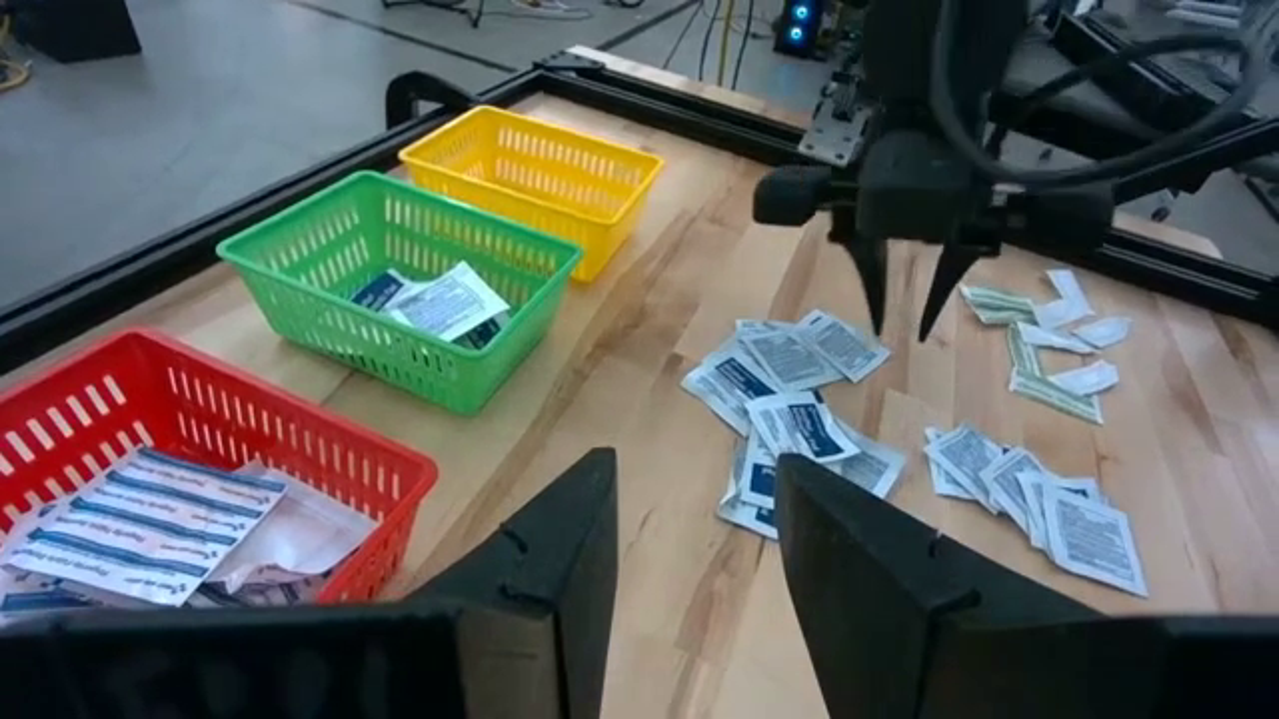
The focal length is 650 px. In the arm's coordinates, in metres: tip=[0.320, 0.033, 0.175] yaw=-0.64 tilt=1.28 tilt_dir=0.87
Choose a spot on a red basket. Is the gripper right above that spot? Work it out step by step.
Red basket: at (140, 390)
Where the gripper would land: below the image
Gap right in the image ≈ -0.199 m
Gap up in the image ≈ 0.131 m
Image right, in the arm's axes = (cos(yaw), sin(yaw)) = (cos(-0.64), sin(-0.64)) = (0.802, -0.597)
Image up, in the arm's axes = (-sin(yaw), cos(yaw)) = (0.597, 0.802)
Move = gap right × image right + gap up × image up = -0.199 × (0.802, -0.597) + 0.131 × (0.597, 0.802) = (-0.081, 0.224) m
Target = tip + move = (0.320, 0.033) + (-0.081, 0.224) = (0.239, 0.257) m
Length of the move = √((-0.081)² + 0.224²) = 0.238 m
Lined up (within 0.02 m)? 0.238 ≥ 0.02, so no
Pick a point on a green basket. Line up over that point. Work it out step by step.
Green basket: at (370, 226)
Where the gripper would land: below the image
Gap right in the image ≈ -0.158 m
Gap up in the image ≈ 0.294 m
Image right, in the arm's axes = (cos(yaw), sin(yaw)) = (cos(-0.64), sin(-0.64)) = (0.802, -0.597)
Image up, in the arm's axes = (-sin(yaw), cos(yaw)) = (0.597, 0.802)
Move = gap right × image right + gap up × image up = -0.158 × (0.802, -0.597) + 0.294 × (0.597, 0.802) = (0.049, 0.330) m
Target = tip + move = (0.320, 0.033) + (0.049, 0.330) = (0.369, 0.363) m
Length of the move = √(0.049² + 0.330²) = 0.334 m
Already lined up (within 0.02 m)? 0.334 ≥ 0.02, so no
